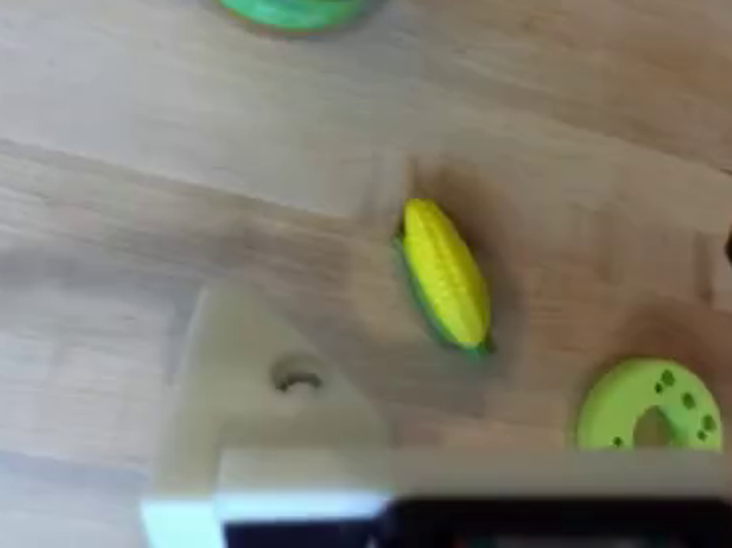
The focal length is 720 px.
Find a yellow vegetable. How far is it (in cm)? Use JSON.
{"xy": [449, 286], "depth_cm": 37.6}
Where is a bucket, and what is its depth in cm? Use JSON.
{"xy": [290, 0], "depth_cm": 33.6}
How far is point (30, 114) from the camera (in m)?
0.359
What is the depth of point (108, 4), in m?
0.379
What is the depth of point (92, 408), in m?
0.346
